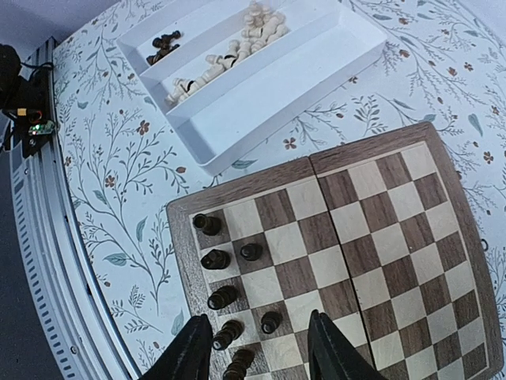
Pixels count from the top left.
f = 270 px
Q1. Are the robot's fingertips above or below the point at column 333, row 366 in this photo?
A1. Above

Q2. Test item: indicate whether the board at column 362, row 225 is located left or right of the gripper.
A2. Right

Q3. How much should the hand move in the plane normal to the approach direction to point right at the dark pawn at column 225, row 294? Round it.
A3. Left by 2 centimeters, down by 7 centimeters

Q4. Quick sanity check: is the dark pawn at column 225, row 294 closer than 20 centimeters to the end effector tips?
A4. Yes

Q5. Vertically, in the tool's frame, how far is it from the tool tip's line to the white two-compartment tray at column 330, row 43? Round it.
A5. Up by 13 centimeters

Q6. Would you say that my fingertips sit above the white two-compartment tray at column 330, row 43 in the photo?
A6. No

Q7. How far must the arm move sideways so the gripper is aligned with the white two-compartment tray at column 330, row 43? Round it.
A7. Right by 10 centimeters

